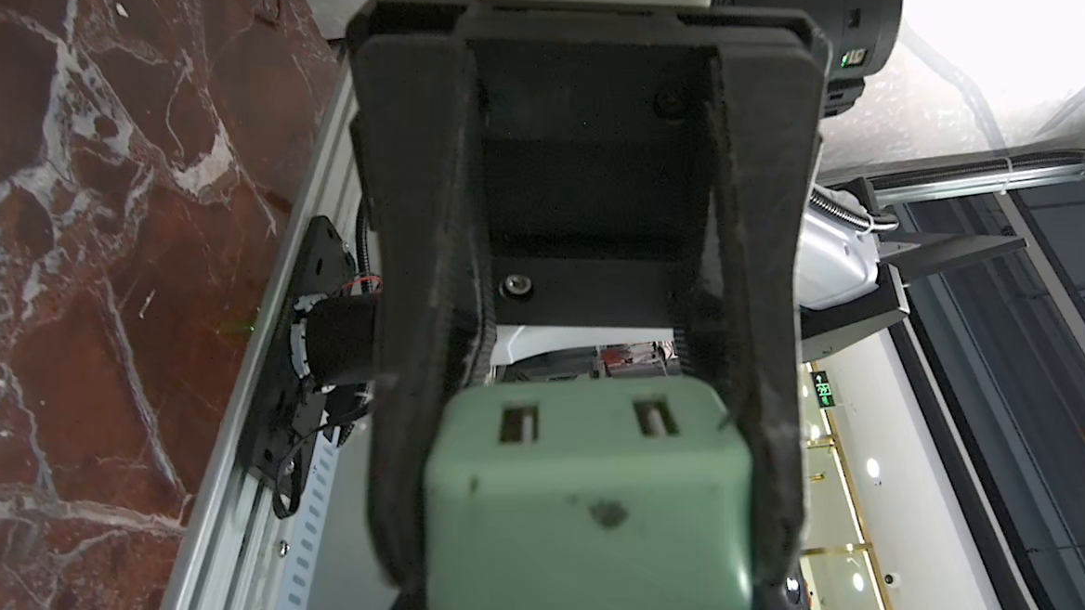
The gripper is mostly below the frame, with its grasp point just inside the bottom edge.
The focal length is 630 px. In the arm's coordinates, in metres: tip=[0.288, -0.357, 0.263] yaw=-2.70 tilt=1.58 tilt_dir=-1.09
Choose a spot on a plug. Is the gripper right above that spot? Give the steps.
Plug: pixel (583, 549)
Where the gripper would land: left of the picture
Error right in the picture ~ -0.024 m (as if seen from straight overhead; perspective puts the point's pixel right of the landing spot)
Error up in the picture ~ -0.013 m
Picture right, in the arm's axes = (cos(yaw), sin(yaw)) = (cos(-2.70), sin(-2.70)) = (-0.904, -0.427)
Picture up, in the arm's axes = (-sin(yaw), cos(yaw)) = (0.427, -0.904)
Move = error right * picture right + error up * picture up = -0.024 * (-0.904, -0.427) + (-0.013) * (0.427, -0.904) = (0.016, 0.022) m
Target = tip + move = (0.288, -0.357) + (0.016, 0.022) = (0.304, -0.335) m
Distance to move = sqrt(0.016**2 + 0.022**2) = 0.027 m
Lined up (within 0.02 m)? 0.027 >= 0.02, so no
